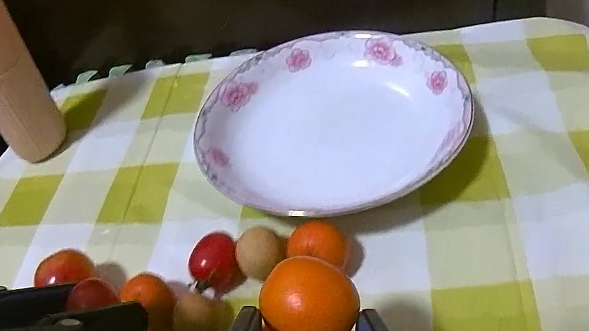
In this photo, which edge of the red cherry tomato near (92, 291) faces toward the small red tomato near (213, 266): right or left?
right

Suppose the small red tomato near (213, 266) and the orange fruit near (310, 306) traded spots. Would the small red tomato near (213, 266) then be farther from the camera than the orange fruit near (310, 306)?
no

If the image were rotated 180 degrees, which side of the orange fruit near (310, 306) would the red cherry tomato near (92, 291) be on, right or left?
right

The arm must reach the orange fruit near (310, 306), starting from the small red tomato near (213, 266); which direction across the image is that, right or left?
right

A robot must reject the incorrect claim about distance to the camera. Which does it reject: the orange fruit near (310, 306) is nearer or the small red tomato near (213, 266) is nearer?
the small red tomato is nearer

